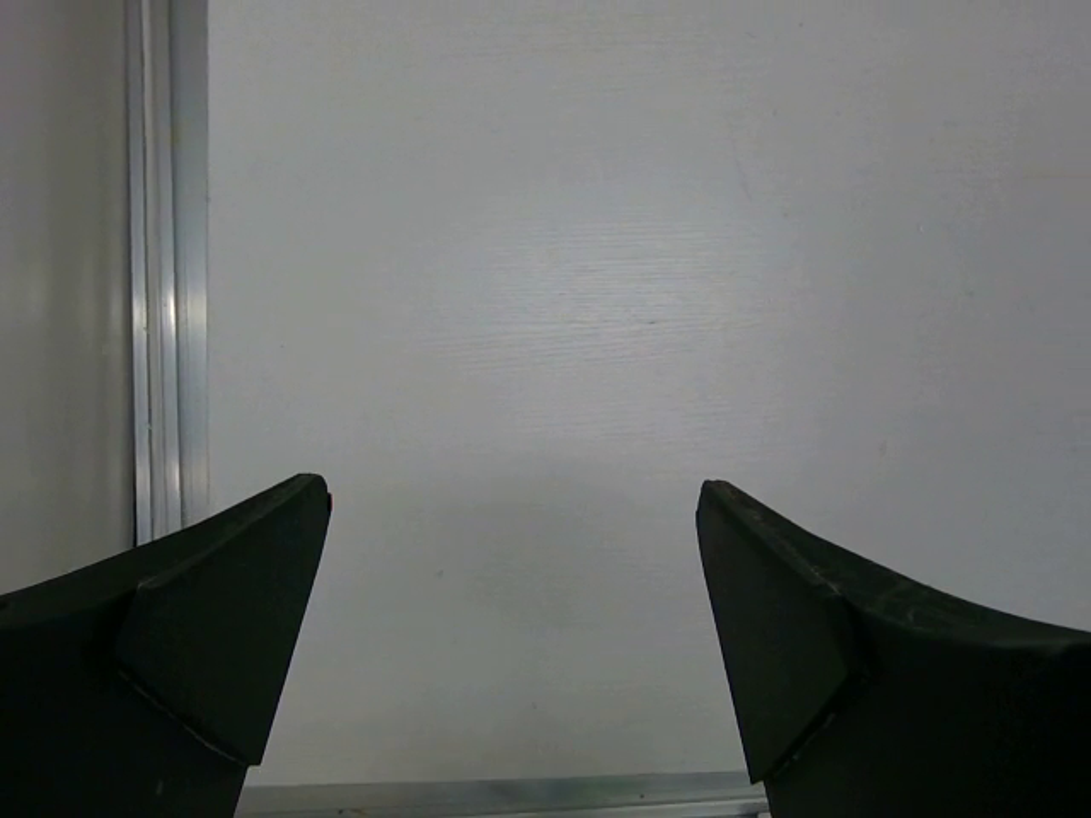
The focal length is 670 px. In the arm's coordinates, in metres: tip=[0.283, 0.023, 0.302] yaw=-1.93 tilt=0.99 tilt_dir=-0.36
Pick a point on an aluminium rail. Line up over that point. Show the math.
Aluminium rail: pixel (169, 258)
Going straight down, the gripper lands at: (526, 485)
Gap right in the picture: about -0.247 m
Gap up in the picture: about 0.155 m
Picture right, in the arm's axes = (cos(yaw), sin(yaw)) = (cos(-1.93), sin(-1.93)) = (-0.352, -0.936)
Picture up, in the arm's axes = (-sin(yaw), cos(yaw)) = (0.936, -0.352)
Move = gap right * picture right + gap up * picture up = -0.247 * (-0.352, -0.936) + 0.155 * (0.936, -0.352) = (0.232, 0.177) m
Goal = tip + move = (0.283, 0.023) + (0.232, 0.177) = (0.515, 0.200) m
Distance to move = sqrt(0.232^2 + 0.177^2) = 0.292 m
Lined up before the move (within 0.02 m)? 0.292 >= 0.02, so no
